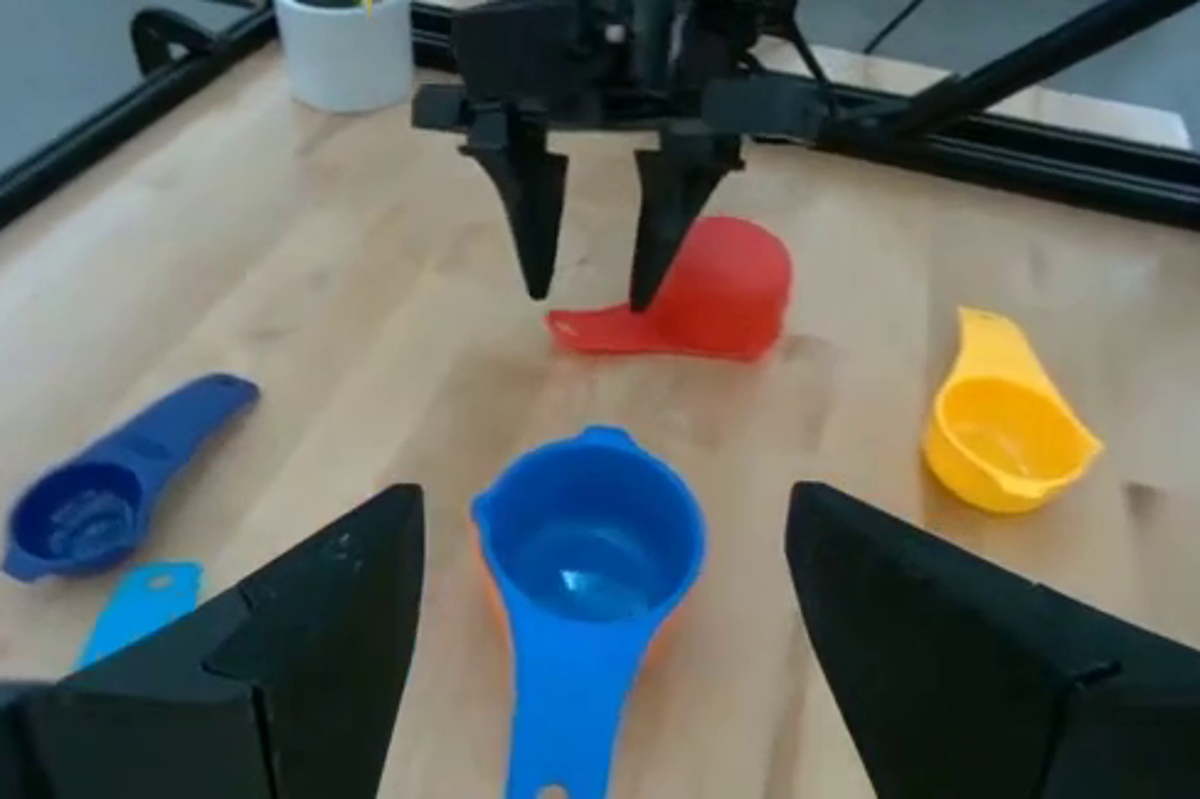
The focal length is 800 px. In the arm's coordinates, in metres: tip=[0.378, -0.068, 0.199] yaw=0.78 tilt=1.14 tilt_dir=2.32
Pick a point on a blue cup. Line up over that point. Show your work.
Blue cup: pixel (587, 533)
Where the gripper would land: below the picture
Error right in the picture: about 0.024 m
Error up in the picture: about 0.134 m
Picture right, in the arm's axes = (cos(yaw), sin(yaw)) = (cos(0.78), sin(0.78)) = (0.711, 0.703)
Picture up, in the arm's axes = (-sin(yaw), cos(yaw)) = (-0.703, 0.711)
Move = error right * picture right + error up * picture up = 0.024 * (0.711, 0.703) + 0.134 * (-0.703, 0.711) = (-0.077, 0.112) m
Goal = tip + move = (0.378, -0.068) + (-0.077, 0.112) = (0.301, 0.044) m
Length of the move = sqrt((-0.077)^2 + 0.112^2) = 0.136 m
Lined up already (within 0.02 m)? 0.136 >= 0.02, so no
